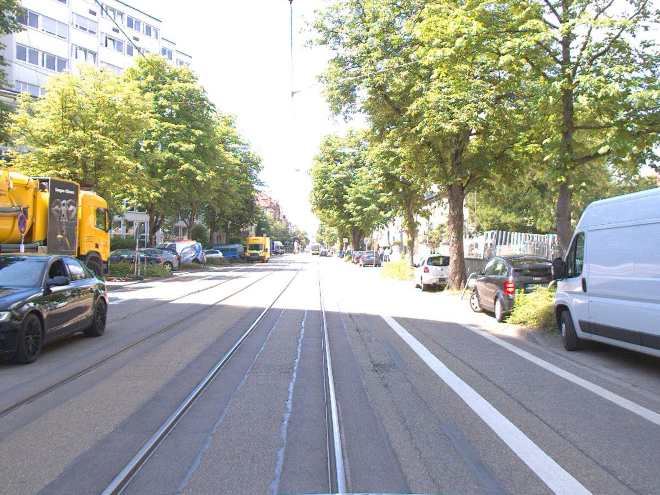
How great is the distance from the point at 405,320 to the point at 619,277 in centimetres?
662

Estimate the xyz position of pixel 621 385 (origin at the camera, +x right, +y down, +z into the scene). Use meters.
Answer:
(3.77, 1.70, 8.68)

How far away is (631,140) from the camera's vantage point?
1234 centimetres

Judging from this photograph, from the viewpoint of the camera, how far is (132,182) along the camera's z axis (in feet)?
119

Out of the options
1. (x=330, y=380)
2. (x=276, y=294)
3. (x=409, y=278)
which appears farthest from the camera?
(x=409, y=278)

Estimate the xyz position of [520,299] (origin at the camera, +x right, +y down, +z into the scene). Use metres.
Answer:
(4.17, 1.08, 14.70)

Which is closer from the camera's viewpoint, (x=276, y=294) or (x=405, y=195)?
(x=276, y=294)

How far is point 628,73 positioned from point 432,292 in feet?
53.4

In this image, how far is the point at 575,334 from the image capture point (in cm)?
1141

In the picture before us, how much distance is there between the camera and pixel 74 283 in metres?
10.4

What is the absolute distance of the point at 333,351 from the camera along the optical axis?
10.5 metres

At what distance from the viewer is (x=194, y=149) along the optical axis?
44.1m

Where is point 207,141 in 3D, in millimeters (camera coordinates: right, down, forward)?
(-8256, -6833, 45590)

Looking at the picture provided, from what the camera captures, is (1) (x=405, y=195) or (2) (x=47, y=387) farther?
(1) (x=405, y=195)

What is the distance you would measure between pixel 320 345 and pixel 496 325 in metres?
6.19

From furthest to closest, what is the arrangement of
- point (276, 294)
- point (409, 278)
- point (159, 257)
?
point (159, 257) → point (409, 278) → point (276, 294)

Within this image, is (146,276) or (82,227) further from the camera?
(146,276)

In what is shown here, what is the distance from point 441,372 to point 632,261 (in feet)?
9.98

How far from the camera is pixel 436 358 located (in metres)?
10.0

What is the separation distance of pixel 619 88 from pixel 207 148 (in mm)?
35738

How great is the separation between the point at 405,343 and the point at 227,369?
12.6 feet

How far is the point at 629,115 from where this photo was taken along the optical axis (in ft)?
46.0

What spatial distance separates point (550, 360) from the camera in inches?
417
